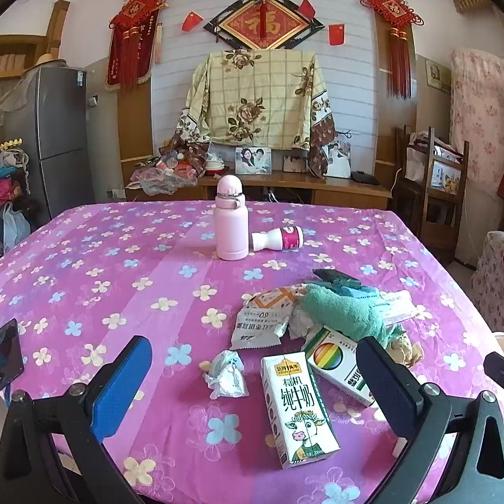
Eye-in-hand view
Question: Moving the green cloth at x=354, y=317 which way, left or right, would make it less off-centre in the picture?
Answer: Left

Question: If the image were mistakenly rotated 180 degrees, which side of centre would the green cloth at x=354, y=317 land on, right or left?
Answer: Left

